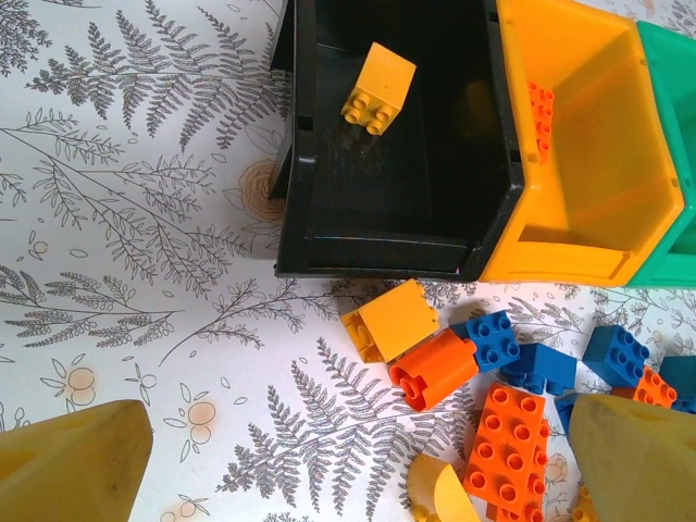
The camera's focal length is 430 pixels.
**Question:** If the photo were a map with north at the top, would the yellow lego at (373, 106) be north of the small yellow plastic brick at (395, 321)?
(A) no (B) yes
**Answer:** B

**Question:** If you slide a card upward over the picture from the bottom, which of the small yellow plastic brick at (395, 321) or the yellow lego at (373, 106) disappears sooner?
(A) the small yellow plastic brick (B) the yellow lego
**Answer:** A

